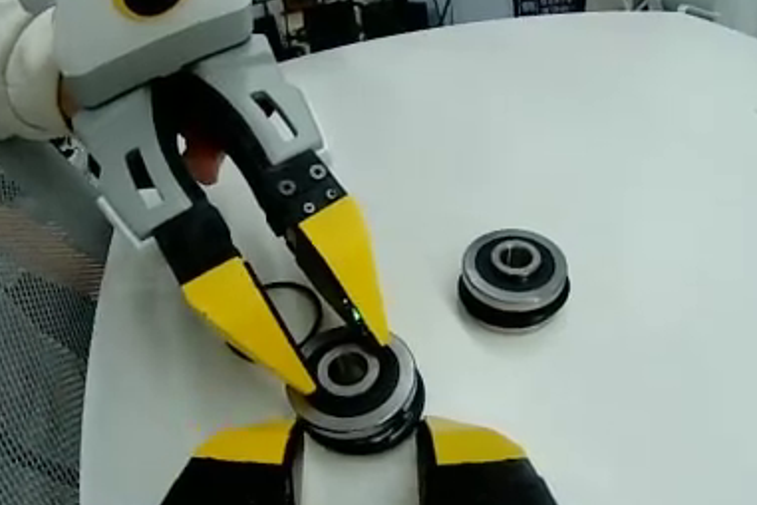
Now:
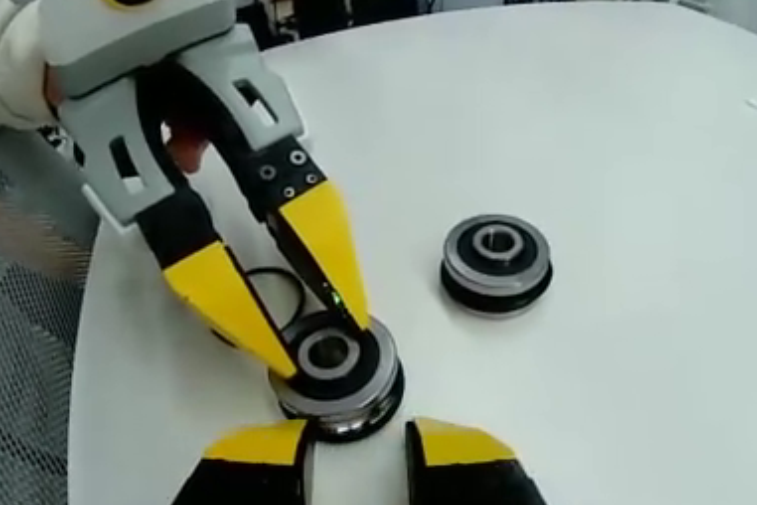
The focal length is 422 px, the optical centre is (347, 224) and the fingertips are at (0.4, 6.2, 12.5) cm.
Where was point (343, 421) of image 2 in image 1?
[363, 437]
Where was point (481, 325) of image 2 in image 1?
[499, 339]
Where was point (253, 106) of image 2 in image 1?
[271, 118]
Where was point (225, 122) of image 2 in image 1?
[243, 135]
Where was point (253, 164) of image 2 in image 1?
[272, 178]
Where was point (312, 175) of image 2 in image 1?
[332, 190]
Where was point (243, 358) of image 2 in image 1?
[260, 374]
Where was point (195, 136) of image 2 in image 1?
[212, 148]
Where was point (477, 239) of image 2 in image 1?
[496, 254]
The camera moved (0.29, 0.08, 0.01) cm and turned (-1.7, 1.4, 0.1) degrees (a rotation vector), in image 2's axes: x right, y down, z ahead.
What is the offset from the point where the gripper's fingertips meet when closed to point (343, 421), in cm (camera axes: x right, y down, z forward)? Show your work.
In image 1: (363, 437)
Lens distortion: significant, but it mostly cancels in the depth
Without the rotation = (363, 437) rotated by (1.7, -1.4, -0.1) degrees = (353, 421)
Disparity in x = 353 - 343 = 10 px
Pixels from centre = 353 - 347 = 6 px
Depth = (focal length · move right - pixels from centre · move ahead) / disparity = (422 · 0.29 - 6 · 0.01) / 10 = (122.38 - 0.06) / 10 = 122.32 / 10 = 12.2 cm
Right of the camera ≈ -0.1 cm
Down from the camera ≈ 6.1 cm
Offset = (right, down, depth) - fingertips = (-0.1, 6.1, 12.2) - (0.4, 6.2, 12.5) = (-0.5, -0.1, -0.3) cm
Would closing now pinch that exact spot? yes
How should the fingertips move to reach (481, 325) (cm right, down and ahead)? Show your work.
In image 1: (499, 339)
Lens distortion: small
Without the rotation = (499, 339) rotated by (1.7, -1.4, -0.1) degrees = (487, 324)
Disparity in x = 487 - 481 = 6 px, too small to triangulate
Depth ≈ 14.7 cm
Right of the camera ≈ 5.0 cm
Down from the camera ≈ 3.7 cm
Offset = (right, down, depth) - fingertips = (5.0, 3.7, 14.7) - (0.4, 6.2, 12.5) = (4.6, -2.5, 2.2) cm
Would closing now pinch that exact spot? no
